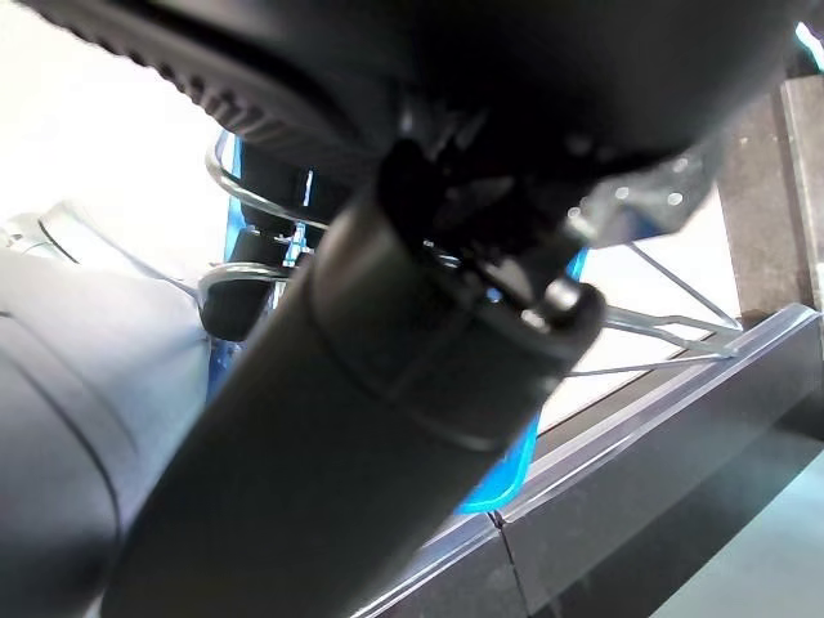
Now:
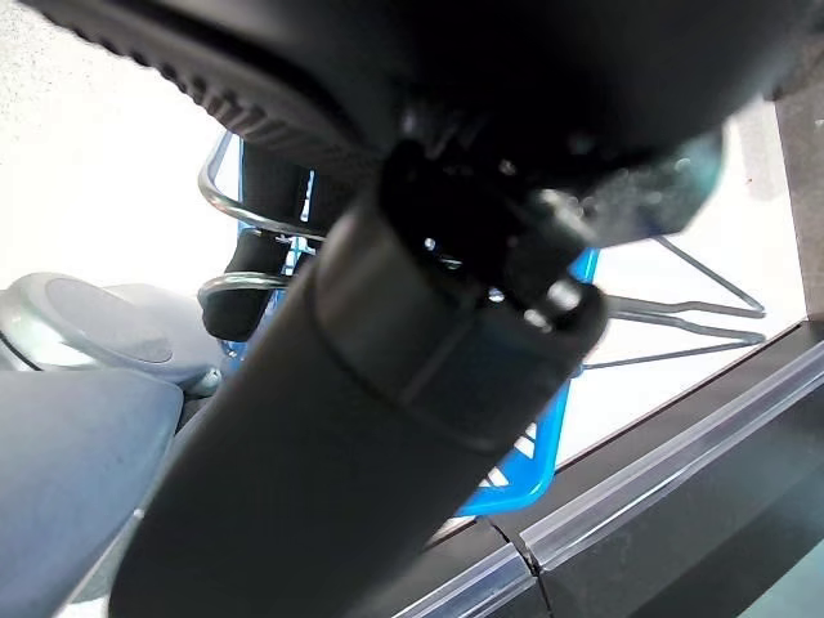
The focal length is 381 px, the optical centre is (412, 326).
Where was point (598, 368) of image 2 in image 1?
hidden
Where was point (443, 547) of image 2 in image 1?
hidden
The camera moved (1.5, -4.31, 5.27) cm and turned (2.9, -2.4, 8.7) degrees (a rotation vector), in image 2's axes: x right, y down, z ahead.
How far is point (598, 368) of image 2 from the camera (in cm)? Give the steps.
Match in image 1: hidden, so can't triangulate
Depth ≈ 52.0 cm
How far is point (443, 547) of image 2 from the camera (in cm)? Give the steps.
Match in image 1: hidden, so can't triangulate
Depth ≈ 46.3 cm
